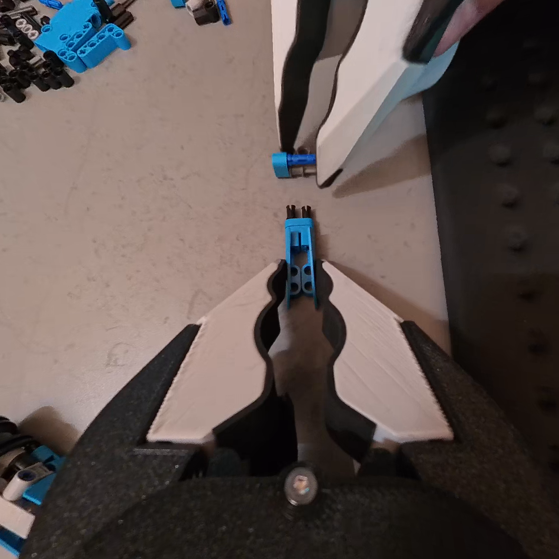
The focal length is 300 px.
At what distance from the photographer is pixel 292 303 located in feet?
0.499

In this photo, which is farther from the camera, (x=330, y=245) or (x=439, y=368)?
(x=330, y=245)

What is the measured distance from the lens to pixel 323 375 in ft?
0.458

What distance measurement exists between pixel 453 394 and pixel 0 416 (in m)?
0.187

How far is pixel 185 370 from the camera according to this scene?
0.261 ft

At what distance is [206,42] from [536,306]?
0.810ft

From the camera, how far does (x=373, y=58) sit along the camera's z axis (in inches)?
3.96

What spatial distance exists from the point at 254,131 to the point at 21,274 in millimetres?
154

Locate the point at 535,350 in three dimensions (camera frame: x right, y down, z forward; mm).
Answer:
(104, 29, 110)

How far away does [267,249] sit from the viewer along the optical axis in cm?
16.3

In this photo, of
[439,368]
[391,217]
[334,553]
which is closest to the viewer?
[334,553]

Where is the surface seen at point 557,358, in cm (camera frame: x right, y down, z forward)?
(11.2, 3.2, 10.8)

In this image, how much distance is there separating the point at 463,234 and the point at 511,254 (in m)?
0.021

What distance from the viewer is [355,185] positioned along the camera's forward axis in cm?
16.5

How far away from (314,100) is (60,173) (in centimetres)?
15.9

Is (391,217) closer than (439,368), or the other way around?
(439,368)

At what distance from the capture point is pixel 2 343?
0.560 ft

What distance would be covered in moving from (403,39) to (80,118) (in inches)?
7.91

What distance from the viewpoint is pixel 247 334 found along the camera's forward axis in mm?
90

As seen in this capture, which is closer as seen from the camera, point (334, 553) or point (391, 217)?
point (334, 553)

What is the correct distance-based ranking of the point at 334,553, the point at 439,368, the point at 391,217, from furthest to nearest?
the point at 391,217, the point at 439,368, the point at 334,553

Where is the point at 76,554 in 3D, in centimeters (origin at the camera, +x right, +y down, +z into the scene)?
(-2.9, 4.0, 4.5)

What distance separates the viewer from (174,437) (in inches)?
2.52
